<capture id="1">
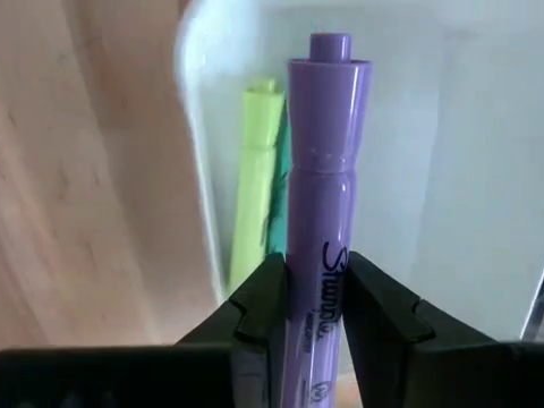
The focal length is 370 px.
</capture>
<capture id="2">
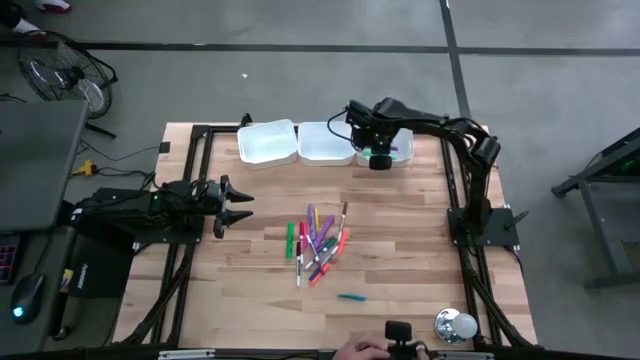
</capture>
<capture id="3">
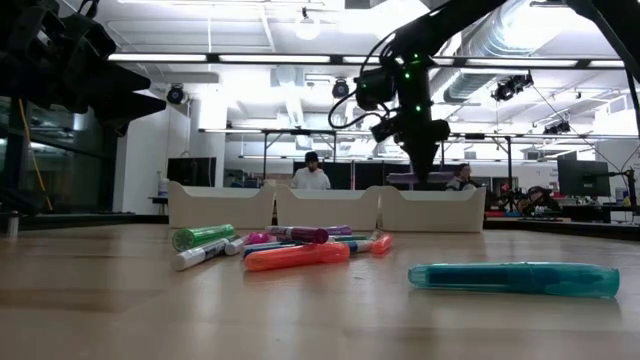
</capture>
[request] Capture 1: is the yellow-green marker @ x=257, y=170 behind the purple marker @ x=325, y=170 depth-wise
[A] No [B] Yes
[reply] B
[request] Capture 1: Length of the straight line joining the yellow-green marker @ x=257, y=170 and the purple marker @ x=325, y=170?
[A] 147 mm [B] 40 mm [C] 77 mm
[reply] C
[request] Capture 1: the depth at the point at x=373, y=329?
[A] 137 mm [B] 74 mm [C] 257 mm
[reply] B
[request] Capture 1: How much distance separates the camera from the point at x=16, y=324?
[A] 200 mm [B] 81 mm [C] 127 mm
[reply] A
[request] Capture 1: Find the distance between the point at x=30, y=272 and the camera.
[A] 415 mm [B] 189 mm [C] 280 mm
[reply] B
